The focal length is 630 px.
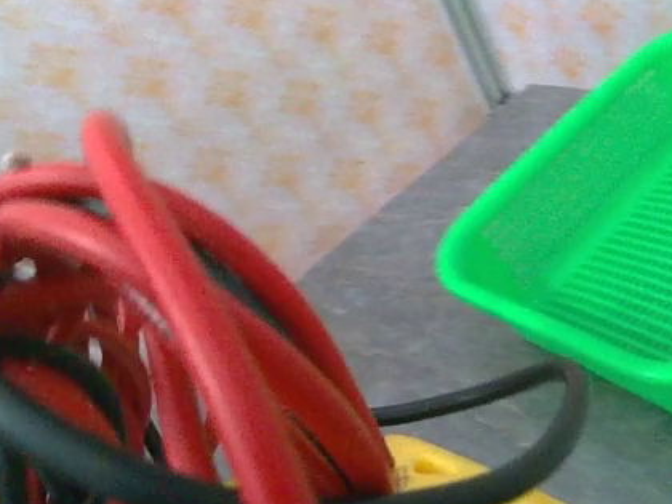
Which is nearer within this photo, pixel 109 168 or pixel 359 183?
pixel 109 168

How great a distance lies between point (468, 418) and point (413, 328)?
12.7 cm

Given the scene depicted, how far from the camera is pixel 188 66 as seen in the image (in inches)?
28.63

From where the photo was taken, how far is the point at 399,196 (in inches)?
31.49

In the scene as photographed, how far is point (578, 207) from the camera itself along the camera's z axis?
0.543 m

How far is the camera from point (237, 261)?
0.071 meters

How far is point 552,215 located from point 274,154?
390mm

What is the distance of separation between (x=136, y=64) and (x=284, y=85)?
175mm

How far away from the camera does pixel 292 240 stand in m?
0.848

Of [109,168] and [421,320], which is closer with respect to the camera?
[109,168]

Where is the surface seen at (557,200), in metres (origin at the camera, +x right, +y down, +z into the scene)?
(0.194, -0.045, 0.535)

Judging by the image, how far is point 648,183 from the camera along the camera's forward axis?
1.839ft

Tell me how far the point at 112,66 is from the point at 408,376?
462 millimetres

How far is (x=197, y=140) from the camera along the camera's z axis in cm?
75.6

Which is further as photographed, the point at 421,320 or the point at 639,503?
the point at 421,320

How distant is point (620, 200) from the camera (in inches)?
21.88

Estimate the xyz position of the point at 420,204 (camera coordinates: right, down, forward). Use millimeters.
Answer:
(103, -59, 760)

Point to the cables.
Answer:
(164, 335)
